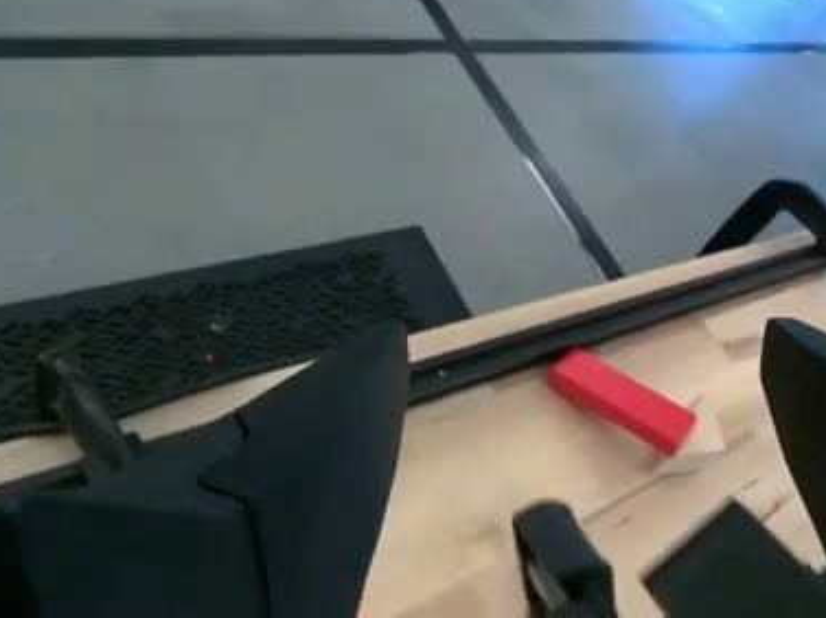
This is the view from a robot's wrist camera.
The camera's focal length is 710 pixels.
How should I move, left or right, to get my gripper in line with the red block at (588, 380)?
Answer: right
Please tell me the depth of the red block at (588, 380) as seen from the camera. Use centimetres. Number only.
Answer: 44.9
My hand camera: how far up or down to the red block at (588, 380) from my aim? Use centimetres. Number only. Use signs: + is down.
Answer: +18.6
